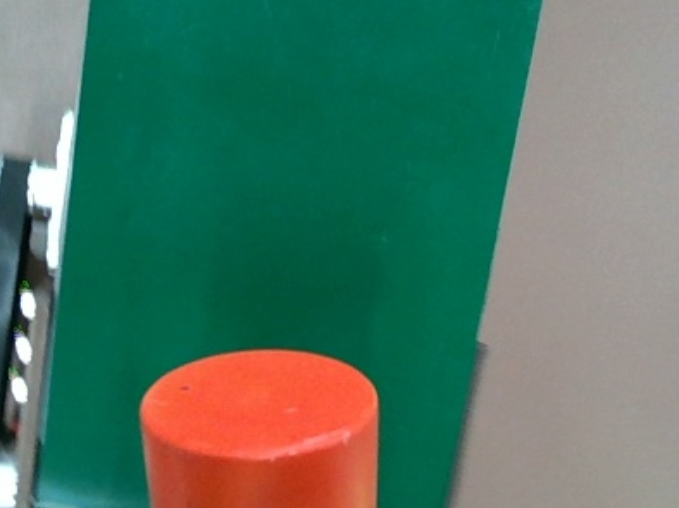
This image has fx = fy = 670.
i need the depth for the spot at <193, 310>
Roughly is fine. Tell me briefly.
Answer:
The spot at <193, 310> appears at a camera distance of 0.22 m.
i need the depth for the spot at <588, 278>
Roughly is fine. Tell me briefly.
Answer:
The spot at <588, 278> appears at a camera distance of 0.35 m.
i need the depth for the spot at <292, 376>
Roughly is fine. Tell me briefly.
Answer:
The spot at <292, 376> appears at a camera distance of 0.14 m.
